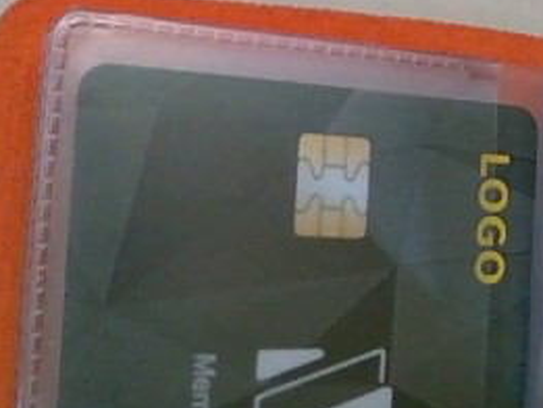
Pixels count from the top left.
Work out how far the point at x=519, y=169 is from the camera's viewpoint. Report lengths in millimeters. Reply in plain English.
I'd say 95 mm.

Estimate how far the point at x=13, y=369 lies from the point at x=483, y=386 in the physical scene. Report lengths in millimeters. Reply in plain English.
Straight line: 52 mm.

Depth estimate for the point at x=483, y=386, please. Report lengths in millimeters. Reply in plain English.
It's 95 mm away.

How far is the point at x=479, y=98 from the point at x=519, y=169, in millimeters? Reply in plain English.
10 mm or so.

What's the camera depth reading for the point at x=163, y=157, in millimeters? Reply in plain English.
Close to 83 mm.

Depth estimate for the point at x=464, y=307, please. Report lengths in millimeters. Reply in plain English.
It's roughly 93 mm from the lens.

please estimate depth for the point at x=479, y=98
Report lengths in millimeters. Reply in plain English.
About 94 mm from the camera.

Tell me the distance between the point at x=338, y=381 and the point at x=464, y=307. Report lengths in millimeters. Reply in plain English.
Close to 17 mm.

